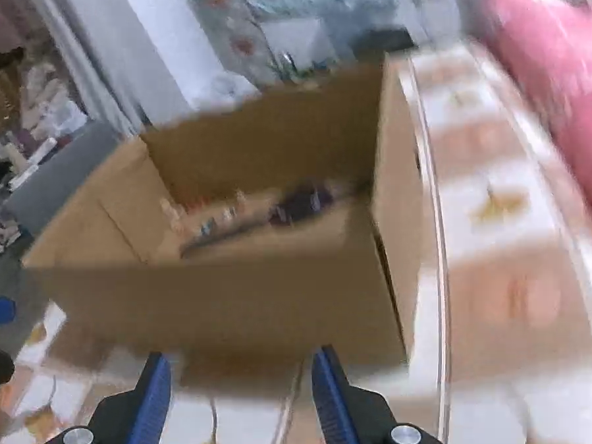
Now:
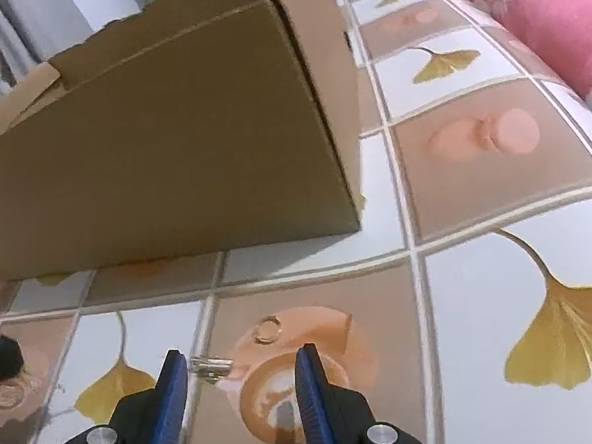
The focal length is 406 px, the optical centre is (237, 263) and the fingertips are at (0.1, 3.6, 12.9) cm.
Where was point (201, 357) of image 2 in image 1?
out of view
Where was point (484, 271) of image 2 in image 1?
[489, 417]
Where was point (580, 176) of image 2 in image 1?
[580, 354]
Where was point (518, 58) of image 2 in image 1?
[562, 207]
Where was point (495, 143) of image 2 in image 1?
[523, 307]
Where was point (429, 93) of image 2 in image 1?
[480, 235]
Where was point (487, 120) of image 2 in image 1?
[522, 281]
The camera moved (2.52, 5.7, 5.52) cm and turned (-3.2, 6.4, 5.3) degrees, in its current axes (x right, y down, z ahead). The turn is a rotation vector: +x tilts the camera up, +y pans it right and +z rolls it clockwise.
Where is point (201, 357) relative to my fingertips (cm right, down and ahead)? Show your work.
Same point in image 1: out of view, so can't triangulate
Depth ≈ 17.8 cm
Right of the camera = (x - centre x) · depth / focal length = (201 - 237) · 17.8 / 406 = -1.6 cm
Down from the camera = (y - centre y) · depth / focal length = (357 - 263) · 17.8 / 406 = 4.1 cm
Offset = (right, down, depth) - fingertips = (-1.6, 4.1, 17.8) - (0.1, 3.6, 12.9) = (-1.7, 0.5, 4.9) cm
Between the fingers? no
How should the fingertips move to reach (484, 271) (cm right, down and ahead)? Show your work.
Same point in image 1: (489, 417)
Lens distortion: too large to triangulate
Depth ≈ 13.0 cm
Right of the camera ≈ 9.1 cm
Down from the camera ≈ 0.3 cm
Offset = (right, down, depth) - fingertips = (9.1, 0.3, 13.0) - (0.1, 3.6, 12.9) = (9.0, -3.3, 0.1) cm
Between the fingers? no
